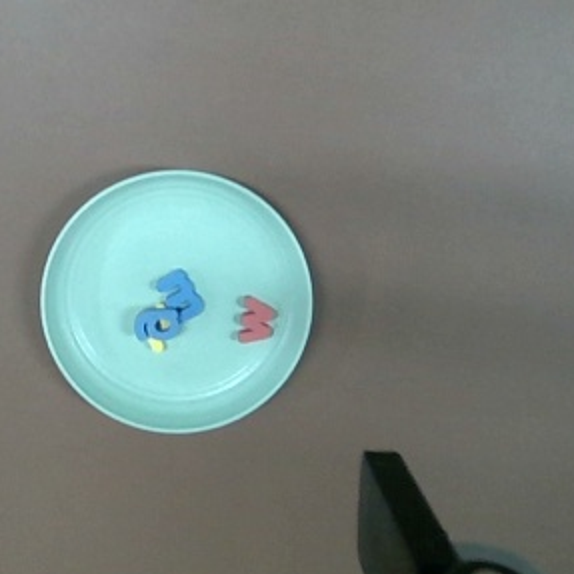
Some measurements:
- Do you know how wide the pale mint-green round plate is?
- 0.199m
